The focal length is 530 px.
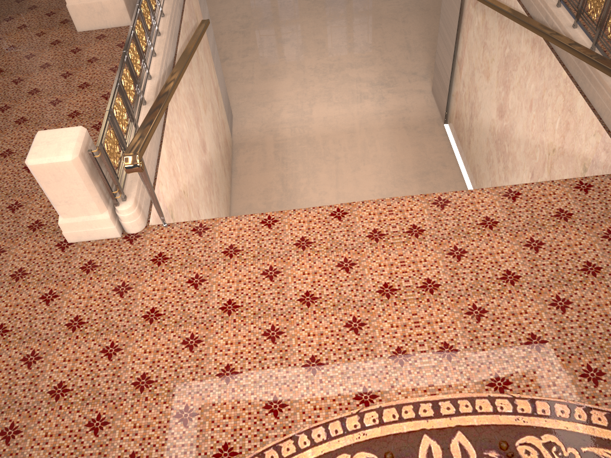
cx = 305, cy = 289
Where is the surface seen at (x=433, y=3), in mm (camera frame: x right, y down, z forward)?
(3009, -6729, 12360)

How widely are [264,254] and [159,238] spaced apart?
0.91 metres

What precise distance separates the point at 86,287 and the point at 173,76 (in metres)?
2.42

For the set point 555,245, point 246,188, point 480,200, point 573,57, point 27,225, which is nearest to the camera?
point 555,245

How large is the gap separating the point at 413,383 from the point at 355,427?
18.4 inches

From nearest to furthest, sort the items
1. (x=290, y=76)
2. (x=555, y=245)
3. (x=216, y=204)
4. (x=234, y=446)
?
1. (x=234, y=446)
2. (x=555, y=245)
3. (x=216, y=204)
4. (x=290, y=76)

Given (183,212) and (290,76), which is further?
(290,76)

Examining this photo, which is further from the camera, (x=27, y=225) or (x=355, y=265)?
(x=27, y=225)

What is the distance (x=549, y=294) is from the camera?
3.61 meters

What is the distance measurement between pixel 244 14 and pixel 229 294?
11.3 m

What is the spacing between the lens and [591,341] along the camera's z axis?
3.36 meters

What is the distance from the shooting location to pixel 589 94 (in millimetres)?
4831

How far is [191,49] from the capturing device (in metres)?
6.01

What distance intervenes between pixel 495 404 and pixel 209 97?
21.2 ft

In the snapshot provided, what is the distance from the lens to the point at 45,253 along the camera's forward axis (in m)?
4.29

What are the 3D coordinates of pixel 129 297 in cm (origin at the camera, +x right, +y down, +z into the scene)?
(-131, 6, 393)

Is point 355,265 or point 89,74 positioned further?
point 89,74

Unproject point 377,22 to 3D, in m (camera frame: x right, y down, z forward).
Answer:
(1.66, -6.10, 12.03)

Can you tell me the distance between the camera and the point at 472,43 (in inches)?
306

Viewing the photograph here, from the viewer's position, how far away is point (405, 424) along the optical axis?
3.15 m

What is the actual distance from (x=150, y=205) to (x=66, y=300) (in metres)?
1.09

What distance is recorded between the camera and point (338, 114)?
10.1 m

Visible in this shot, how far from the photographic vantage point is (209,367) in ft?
11.5
